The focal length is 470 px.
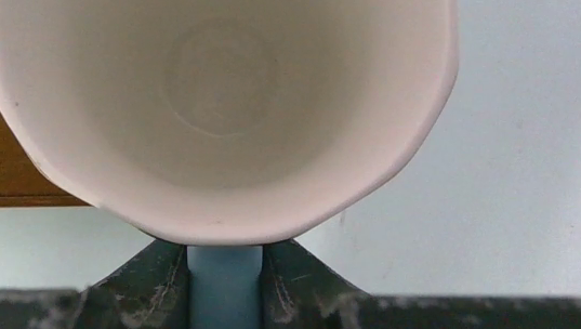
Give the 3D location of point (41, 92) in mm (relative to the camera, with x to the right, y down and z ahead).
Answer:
(-47, -14, 82)

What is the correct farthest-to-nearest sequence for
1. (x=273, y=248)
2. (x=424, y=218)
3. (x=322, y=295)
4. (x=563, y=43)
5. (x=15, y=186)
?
(x=563, y=43), (x=424, y=218), (x=15, y=186), (x=273, y=248), (x=322, y=295)

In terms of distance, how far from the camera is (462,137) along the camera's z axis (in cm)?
25.2

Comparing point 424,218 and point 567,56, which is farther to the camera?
point 567,56

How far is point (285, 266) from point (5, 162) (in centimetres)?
14.0

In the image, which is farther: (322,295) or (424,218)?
(424,218)

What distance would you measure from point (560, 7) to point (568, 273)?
14.2cm

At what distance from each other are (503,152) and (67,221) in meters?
0.22

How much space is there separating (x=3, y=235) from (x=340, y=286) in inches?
6.92

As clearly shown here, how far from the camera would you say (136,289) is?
76 mm

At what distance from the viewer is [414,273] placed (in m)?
0.24

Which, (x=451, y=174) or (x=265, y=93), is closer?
(x=265, y=93)

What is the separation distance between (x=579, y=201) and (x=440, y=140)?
8.5cm

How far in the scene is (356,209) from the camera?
23.7 cm

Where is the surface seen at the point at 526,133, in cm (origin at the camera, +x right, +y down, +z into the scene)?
(12.2, -1.6, 26.2)

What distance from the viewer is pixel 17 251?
19.5 cm

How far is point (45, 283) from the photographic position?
19.8cm

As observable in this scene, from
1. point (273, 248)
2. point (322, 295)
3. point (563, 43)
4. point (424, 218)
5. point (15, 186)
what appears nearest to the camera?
point (322, 295)

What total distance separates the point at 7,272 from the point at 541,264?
26.5 cm

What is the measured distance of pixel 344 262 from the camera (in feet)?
0.77

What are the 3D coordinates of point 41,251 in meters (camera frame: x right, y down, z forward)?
(-0.113, 0.040, 0.198)

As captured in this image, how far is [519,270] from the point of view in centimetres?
25.9

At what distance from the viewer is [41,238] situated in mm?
198
